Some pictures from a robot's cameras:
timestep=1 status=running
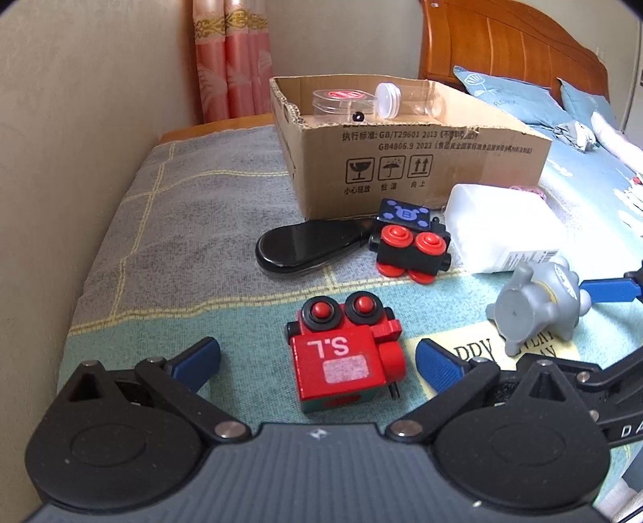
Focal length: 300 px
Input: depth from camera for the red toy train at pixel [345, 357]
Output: 121 millimeters
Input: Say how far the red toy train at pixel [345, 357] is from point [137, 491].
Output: 96 millimeters
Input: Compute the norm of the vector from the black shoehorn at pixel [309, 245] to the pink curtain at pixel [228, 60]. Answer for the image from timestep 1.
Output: 616 millimeters
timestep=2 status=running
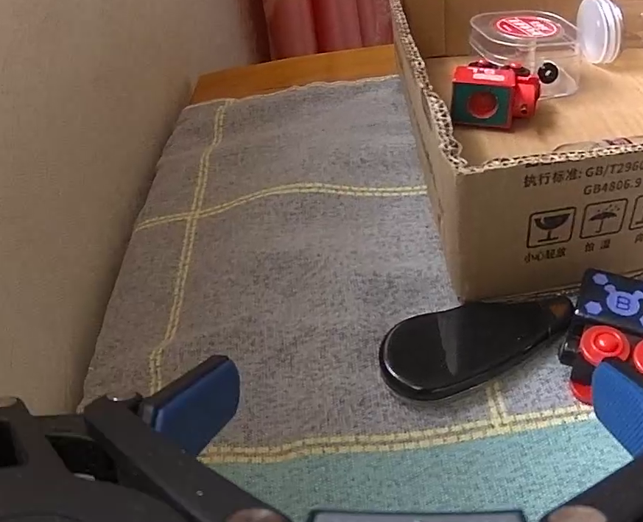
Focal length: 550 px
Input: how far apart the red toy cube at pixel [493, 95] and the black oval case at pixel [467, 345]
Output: 151 millimeters
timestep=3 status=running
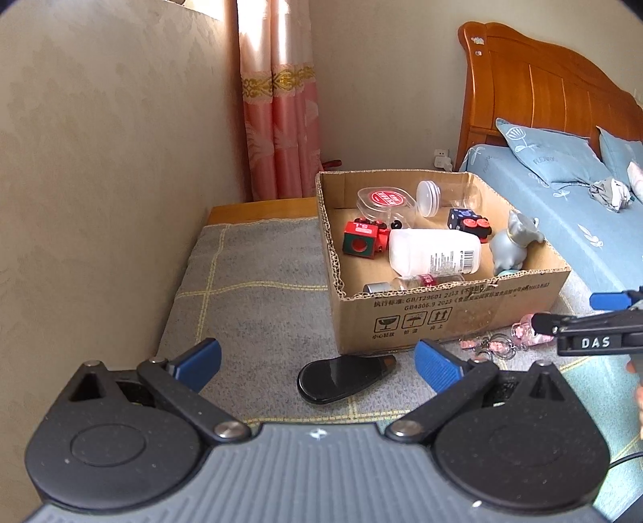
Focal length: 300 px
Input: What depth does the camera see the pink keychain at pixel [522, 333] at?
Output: 249 millimeters
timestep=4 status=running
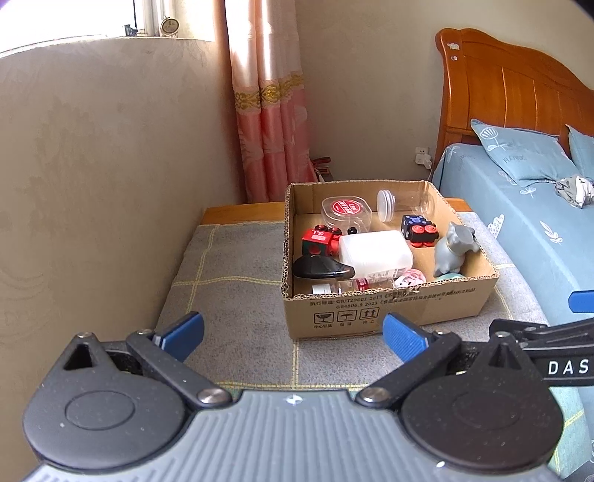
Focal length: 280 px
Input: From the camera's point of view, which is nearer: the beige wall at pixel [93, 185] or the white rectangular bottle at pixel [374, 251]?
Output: the beige wall
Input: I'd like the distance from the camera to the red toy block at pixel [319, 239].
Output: 368 millimeters
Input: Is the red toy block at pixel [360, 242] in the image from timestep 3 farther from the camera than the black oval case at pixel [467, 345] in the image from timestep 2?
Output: yes
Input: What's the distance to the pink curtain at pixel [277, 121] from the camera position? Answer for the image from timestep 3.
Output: 645 millimeters
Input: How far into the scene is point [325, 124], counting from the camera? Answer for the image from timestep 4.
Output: 1307 millimeters
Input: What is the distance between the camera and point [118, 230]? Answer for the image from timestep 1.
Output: 225 millimeters
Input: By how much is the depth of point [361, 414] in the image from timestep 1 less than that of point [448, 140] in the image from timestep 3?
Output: 1191 millimeters
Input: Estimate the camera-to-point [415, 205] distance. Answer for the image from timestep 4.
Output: 467 millimeters
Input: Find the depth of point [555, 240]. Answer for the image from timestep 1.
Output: 165 millimeters
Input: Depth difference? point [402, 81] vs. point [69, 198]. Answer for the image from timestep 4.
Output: 937 millimeters
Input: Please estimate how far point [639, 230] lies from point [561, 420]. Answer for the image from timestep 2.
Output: 90 millimeters
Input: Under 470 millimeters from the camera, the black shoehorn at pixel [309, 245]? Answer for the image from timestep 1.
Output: yes
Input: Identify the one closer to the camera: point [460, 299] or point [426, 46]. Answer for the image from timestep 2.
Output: point [460, 299]
